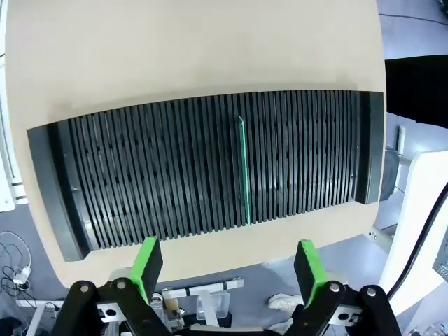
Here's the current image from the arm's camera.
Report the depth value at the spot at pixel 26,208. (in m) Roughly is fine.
about 1.08 meters
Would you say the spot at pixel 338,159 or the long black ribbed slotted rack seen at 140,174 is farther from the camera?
the spot at pixel 338,159
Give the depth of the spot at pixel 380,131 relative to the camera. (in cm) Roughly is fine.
about 33 centimeters
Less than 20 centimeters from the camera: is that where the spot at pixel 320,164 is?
no
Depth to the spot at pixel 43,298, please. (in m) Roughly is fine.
about 1.24 meters
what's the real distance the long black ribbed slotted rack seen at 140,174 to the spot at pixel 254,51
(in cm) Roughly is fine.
about 22 centimeters
